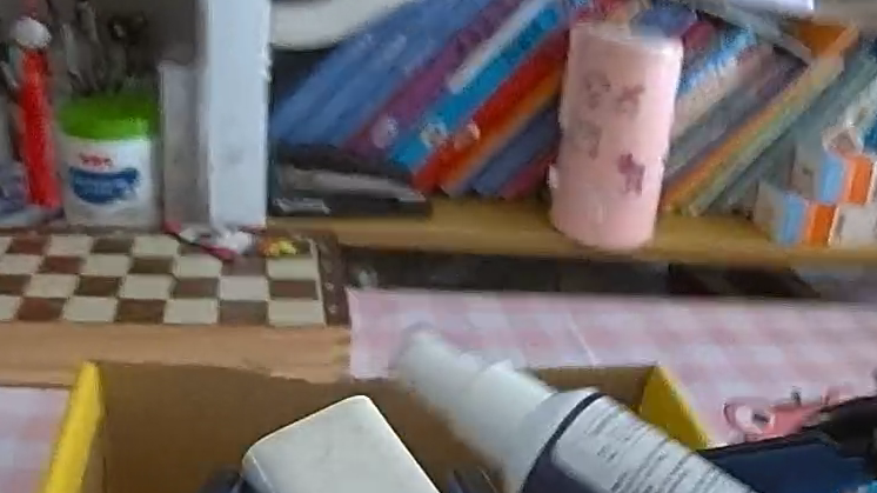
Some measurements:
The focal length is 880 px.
The chessboard at <13, 310> should sit in the middle of the final image. Trimming is not allowed, only adding canvas: which side, left or right? Left
Tapping the chessboard at <13, 310> on its left edge sends it which way, toward the centre or away from the centre of the image? Toward the centre
